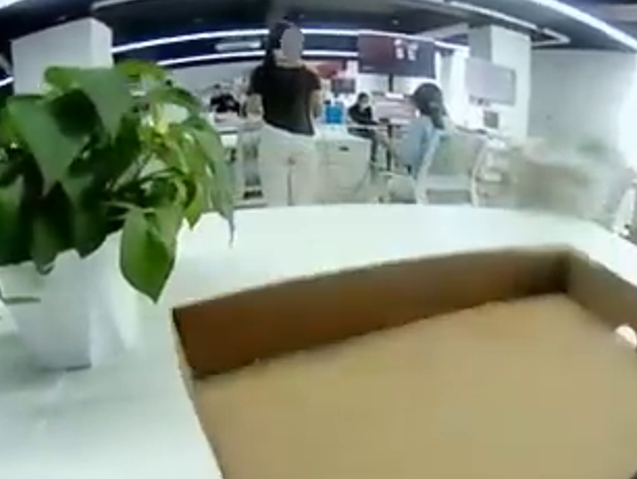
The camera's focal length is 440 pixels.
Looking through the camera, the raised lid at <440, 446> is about 0.168 m away.
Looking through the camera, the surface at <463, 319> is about 0.263 m away.
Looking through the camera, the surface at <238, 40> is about 5.607 m away.
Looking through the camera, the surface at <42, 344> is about 0.363 m away.
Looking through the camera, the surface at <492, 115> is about 3.405 m away.
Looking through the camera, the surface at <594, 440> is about 0.168 m away.
